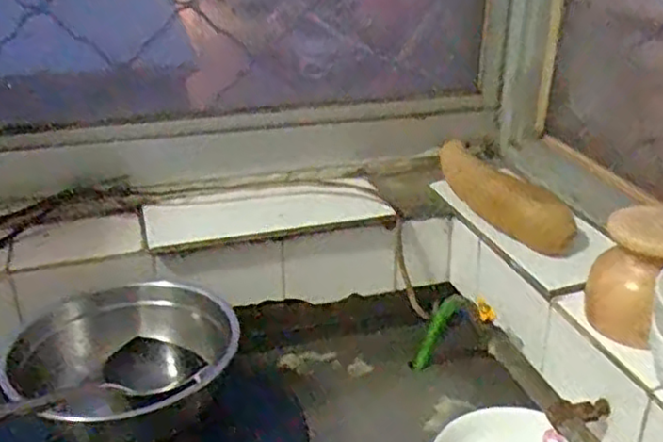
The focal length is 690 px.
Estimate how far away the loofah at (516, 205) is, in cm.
86.4
